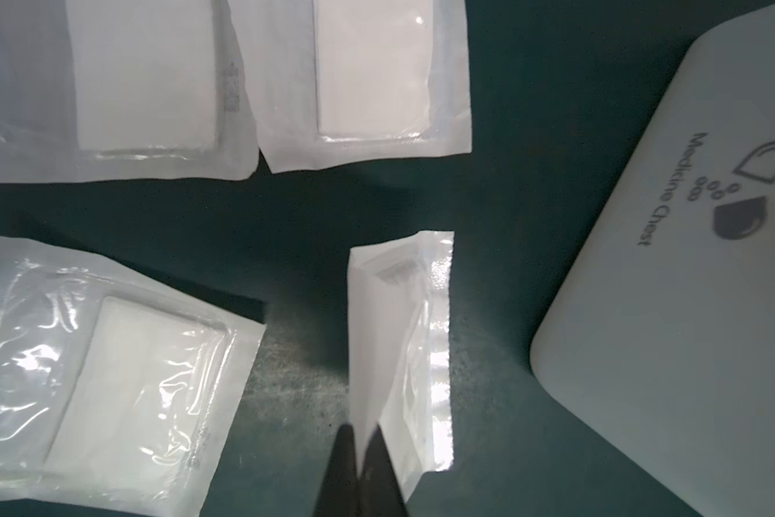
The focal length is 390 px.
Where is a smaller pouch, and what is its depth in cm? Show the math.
Location: (366, 47)
Edges: (236, 34), (466, 25)
Apparent size = sqrt((466 - 236)^2 + (34 - 25)^2) = 230 px
True size: about 10.0 cm
Distance from the camera = focal length * true size / apparent size = 390 * 10.0 / 230 = 17.0 cm
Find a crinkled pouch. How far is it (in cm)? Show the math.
Location: (64, 372)
Edges: (38, 500), (121, 265)
Apparent size = sqrt((121 - 38)^2 + (500 - 265)^2) = 249 px
True size: about 9.5 cm
Distance from the camera = focal length * true size / apparent size = 390 * 9.5 / 249 = 14.9 cm
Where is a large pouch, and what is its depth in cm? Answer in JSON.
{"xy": [76, 47], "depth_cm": 14.2}
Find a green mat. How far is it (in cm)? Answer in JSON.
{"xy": [528, 76], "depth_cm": 19.1}
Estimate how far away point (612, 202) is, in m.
0.203
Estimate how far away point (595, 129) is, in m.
0.204
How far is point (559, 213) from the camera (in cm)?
20.5
